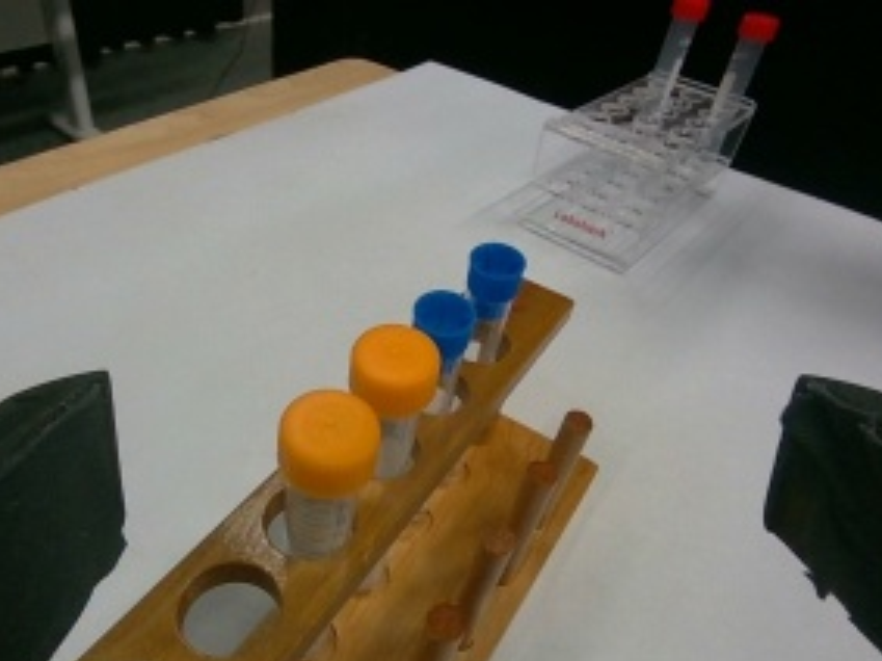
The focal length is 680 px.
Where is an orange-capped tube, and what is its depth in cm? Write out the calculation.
Pixel: (328, 422)
Edges: (282, 473), (369, 473)
Size in the image = 369 - 282 = 87 px
Actual size ≈ 1.8 cm
Depth = focal length * actual size / size in the image = 680 * 1.8 / 87 = 14.1 cm
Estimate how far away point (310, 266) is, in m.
0.398
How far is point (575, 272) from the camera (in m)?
0.421
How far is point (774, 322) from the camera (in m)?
0.401
